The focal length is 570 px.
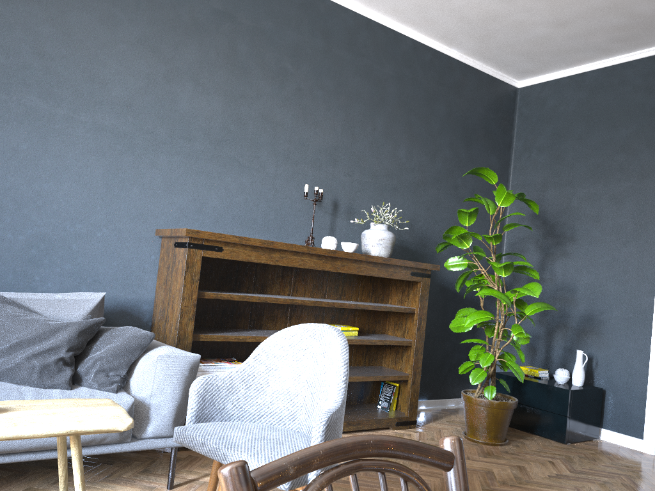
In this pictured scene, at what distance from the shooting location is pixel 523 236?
5070 mm

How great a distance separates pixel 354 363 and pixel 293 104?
190cm

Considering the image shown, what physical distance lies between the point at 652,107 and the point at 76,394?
4.35m

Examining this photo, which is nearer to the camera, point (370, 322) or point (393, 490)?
point (393, 490)

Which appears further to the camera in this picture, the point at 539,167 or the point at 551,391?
the point at 539,167

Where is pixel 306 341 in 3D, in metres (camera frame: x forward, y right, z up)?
(2.19, -0.08, -0.34)

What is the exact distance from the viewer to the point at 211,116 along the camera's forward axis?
11.5 ft

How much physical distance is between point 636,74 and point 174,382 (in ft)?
13.6

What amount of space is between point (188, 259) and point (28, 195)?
2.86 feet

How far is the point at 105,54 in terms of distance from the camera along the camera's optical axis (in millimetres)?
3121

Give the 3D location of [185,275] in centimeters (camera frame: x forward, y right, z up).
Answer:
(298, -75, -11)

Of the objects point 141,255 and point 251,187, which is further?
point 251,187

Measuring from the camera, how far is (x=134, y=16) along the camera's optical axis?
321 centimetres

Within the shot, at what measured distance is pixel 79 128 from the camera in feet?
10.0

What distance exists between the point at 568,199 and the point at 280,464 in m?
4.74

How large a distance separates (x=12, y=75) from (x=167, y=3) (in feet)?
3.20

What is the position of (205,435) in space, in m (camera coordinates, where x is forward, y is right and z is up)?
(1.95, -0.42, -0.62)

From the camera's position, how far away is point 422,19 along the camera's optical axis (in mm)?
4258

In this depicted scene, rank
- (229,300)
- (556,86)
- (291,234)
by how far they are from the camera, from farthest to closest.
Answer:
1. (556,86)
2. (291,234)
3. (229,300)

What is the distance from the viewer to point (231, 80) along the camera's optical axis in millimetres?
3569

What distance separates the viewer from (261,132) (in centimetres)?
371

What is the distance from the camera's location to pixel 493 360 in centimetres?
379

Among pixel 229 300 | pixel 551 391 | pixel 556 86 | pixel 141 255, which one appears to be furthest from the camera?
pixel 556 86
